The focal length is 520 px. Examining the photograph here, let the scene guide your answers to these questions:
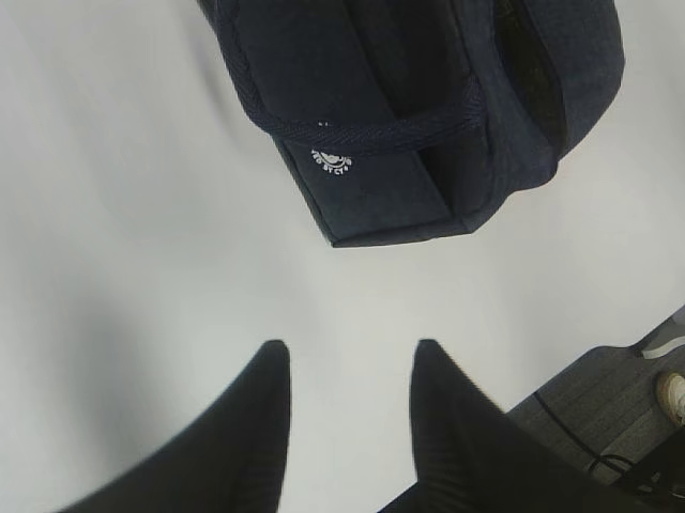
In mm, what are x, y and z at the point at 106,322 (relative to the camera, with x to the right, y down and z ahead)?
(-131, 46, 295)

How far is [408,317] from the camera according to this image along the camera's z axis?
0.377 metres

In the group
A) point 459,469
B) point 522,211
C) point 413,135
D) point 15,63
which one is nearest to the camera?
point 459,469

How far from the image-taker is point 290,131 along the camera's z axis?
20.6cm

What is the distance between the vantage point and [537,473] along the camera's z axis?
0.224 feet

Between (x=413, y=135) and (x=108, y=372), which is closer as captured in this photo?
(x=413, y=135)

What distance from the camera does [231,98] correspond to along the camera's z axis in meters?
0.332

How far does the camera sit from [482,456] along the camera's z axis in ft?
0.239

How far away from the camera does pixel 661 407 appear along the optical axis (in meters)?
1.712

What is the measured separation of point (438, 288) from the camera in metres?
0.389

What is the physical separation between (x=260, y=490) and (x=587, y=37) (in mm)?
240

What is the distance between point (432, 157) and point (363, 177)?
0.169ft

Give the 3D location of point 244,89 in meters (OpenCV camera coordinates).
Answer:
(-0.038, -0.058, 0.204)

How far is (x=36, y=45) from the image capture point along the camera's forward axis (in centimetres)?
29.0

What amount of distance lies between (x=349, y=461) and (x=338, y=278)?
12.2cm

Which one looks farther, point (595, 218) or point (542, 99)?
point (595, 218)

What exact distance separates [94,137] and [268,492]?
26.1cm

